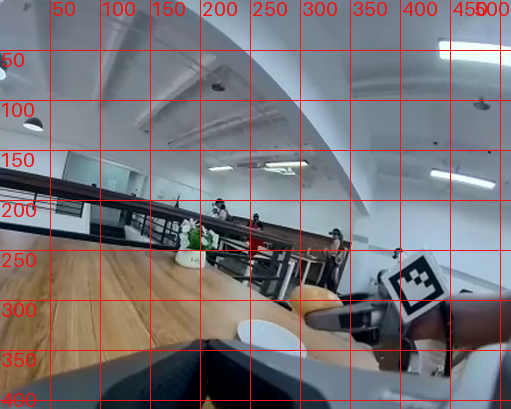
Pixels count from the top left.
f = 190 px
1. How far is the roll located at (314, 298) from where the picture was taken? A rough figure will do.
28 centimetres.
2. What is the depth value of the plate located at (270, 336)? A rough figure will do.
38 centimetres.
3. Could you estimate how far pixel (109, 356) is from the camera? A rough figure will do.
16 centimetres.
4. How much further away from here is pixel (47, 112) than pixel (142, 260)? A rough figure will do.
259 centimetres.
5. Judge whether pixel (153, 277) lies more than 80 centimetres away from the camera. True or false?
False.
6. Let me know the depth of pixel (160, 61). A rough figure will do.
296 centimetres.
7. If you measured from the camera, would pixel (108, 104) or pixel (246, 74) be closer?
Pixel (246, 74).
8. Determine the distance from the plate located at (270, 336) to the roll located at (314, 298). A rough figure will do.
18 centimetres.
